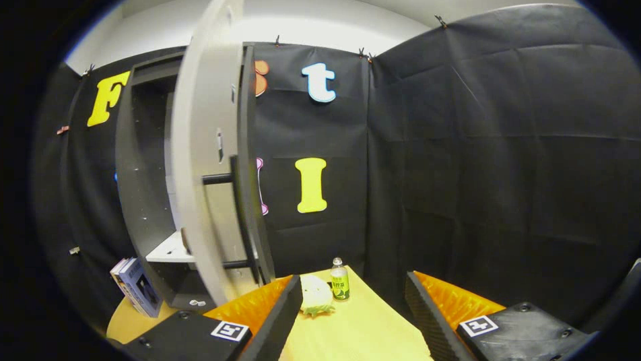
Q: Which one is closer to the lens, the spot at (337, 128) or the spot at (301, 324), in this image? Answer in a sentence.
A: Pretty sure it's the spot at (301, 324).
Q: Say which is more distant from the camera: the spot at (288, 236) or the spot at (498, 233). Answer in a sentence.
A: The spot at (288, 236) is more distant.
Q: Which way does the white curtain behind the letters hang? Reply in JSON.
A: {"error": "The curtain behind the letters is black, not white."}
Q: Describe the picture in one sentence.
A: A gripper's two orange-padded fingers point toward a yellow surface with a small bottle and a pale object on it, beside an open cabinet and black sheeting decorated with colourful letters.
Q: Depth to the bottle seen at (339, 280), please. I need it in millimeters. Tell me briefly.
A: Approximately 648 mm.
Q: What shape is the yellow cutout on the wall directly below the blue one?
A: A capital letter I
